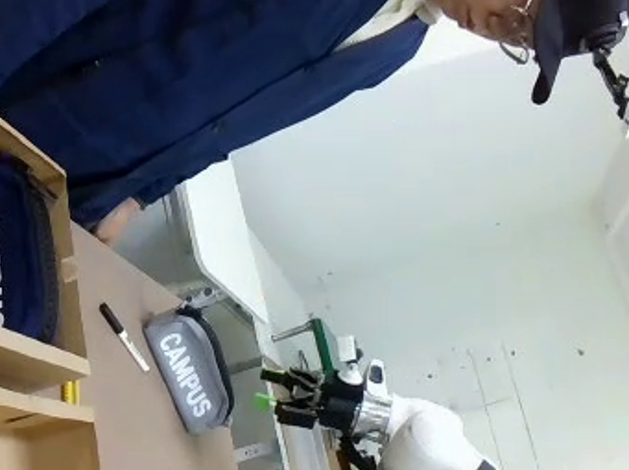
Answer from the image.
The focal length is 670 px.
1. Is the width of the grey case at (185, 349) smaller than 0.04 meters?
nope
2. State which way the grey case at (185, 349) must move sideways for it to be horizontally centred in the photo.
right
